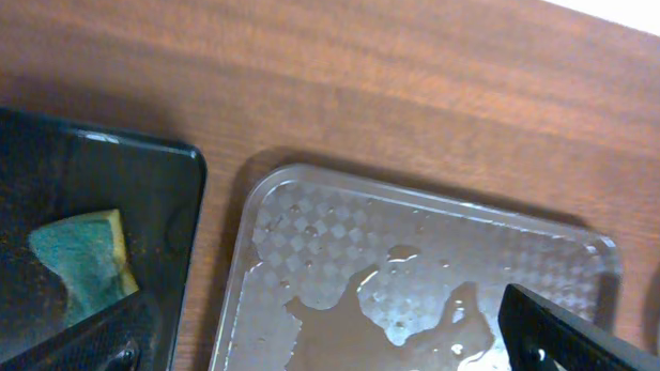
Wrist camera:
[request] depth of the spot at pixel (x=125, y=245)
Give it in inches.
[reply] 11.4 inches
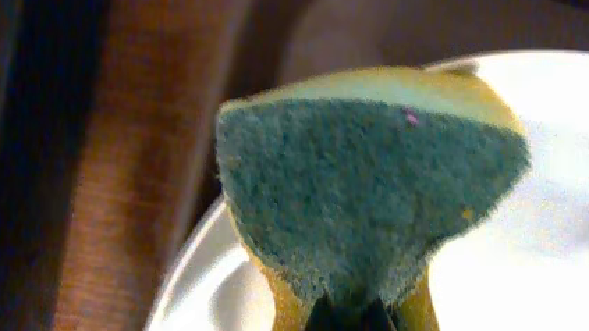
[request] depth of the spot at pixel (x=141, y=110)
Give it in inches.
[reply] 5.5 inches
